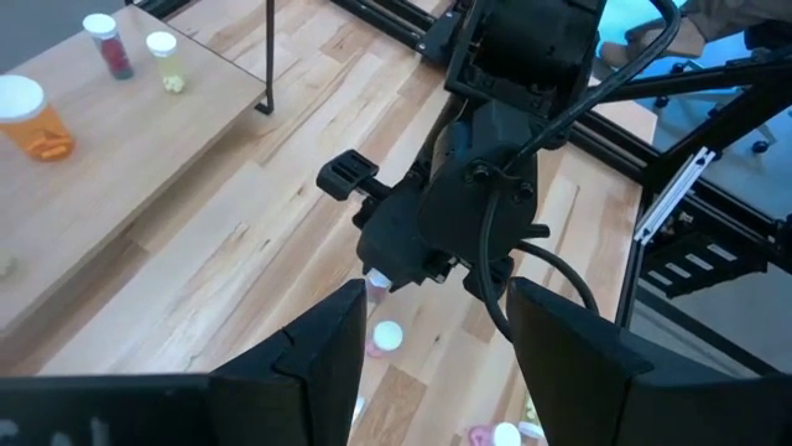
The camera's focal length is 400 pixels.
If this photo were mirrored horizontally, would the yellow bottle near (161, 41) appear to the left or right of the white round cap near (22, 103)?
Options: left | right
left
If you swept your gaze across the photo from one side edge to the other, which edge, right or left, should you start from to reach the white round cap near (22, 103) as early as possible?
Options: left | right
left
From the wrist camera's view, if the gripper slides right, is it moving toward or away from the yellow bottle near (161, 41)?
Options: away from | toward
away from
